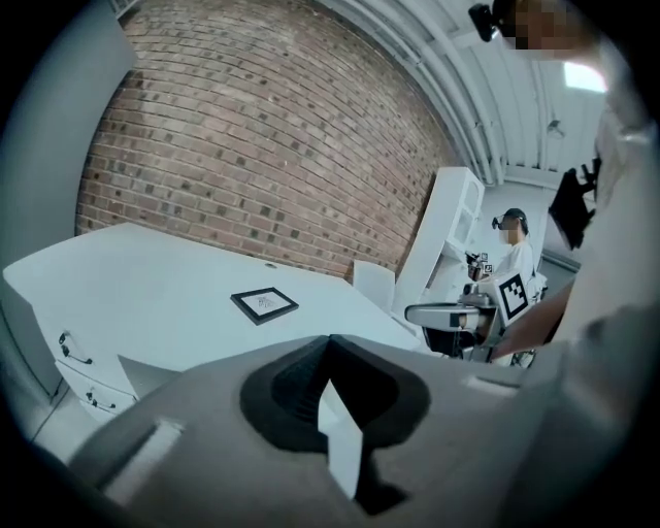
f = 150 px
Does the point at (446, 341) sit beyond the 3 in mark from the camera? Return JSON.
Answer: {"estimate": true}
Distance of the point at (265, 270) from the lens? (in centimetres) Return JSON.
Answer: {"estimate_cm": 62.2}
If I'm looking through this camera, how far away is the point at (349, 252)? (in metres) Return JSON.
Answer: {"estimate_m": 1.005}
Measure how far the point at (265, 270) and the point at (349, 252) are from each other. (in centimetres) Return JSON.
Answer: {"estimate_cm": 55.9}
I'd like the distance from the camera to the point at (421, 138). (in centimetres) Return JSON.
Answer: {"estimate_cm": 98.5}
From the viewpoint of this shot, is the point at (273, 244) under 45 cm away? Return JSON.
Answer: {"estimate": false}
